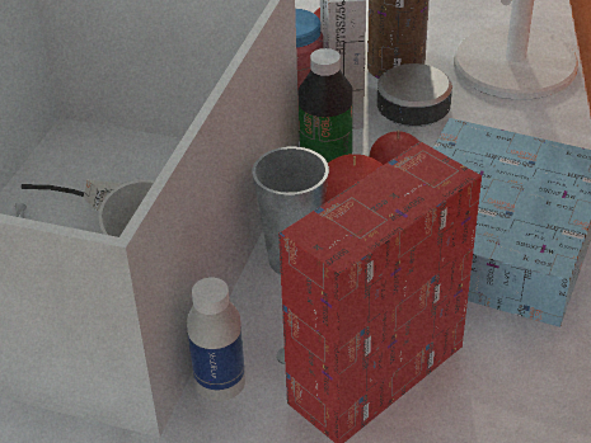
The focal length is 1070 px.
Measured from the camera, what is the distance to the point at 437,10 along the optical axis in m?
1.41

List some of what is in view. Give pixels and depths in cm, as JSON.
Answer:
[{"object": "jar", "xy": [398, 8], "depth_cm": 121.0}, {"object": "can", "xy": [414, 94], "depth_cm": 120.6}, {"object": "box", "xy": [345, 24], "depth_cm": 112.5}, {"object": "bottle", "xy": [215, 342], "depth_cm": 88.0}]

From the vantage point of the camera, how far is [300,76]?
116.1 cm

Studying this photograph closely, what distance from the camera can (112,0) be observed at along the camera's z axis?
1.11 m

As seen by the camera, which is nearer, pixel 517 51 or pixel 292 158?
pixel 292 158

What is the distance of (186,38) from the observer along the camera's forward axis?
111.6 cm

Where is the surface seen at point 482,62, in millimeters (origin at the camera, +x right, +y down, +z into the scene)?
(224, -190, 1288)

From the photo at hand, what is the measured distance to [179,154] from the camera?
0.83 metres

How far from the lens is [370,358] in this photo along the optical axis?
85.3cm

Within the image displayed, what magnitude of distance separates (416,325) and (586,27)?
46.28 inches

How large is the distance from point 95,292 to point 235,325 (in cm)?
13.6

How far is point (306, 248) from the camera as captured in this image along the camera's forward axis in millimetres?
779

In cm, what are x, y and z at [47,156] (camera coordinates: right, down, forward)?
(-27.7, -7.2, 119.2)

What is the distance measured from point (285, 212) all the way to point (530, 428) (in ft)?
0.94

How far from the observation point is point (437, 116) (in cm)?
121.3

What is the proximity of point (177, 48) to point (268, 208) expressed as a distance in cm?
24.7

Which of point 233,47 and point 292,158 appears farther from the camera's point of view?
point 233,47
